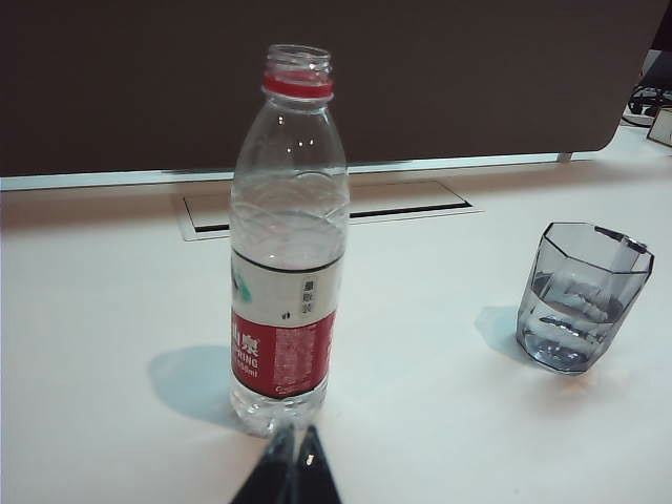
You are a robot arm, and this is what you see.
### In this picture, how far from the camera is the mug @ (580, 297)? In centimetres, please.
35.4 centimetres

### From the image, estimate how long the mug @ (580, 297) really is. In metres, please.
0.123 metres

